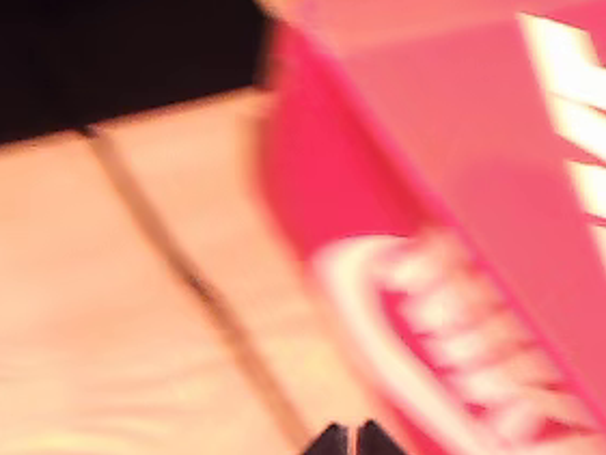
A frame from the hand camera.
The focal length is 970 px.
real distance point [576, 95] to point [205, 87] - 20 cm
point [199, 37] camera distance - 53 cm
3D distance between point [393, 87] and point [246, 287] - 12 cm
